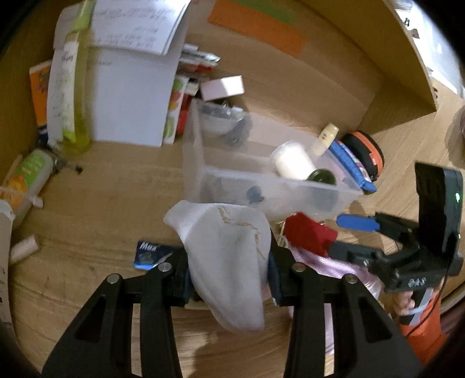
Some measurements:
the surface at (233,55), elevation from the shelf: 157 mm.
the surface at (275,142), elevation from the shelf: 37 mm.
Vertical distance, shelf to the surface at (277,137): 48 mm.
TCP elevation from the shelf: 48 mm.
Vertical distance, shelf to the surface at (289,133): 63 mm.
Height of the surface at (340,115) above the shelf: 136 mm.
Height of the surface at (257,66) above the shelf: 151 mm.
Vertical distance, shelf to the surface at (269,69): 154 mm.
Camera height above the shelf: 155 mm.
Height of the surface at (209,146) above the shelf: 0 mm.
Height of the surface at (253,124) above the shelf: 59 mm.
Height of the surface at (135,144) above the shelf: 0 mm.
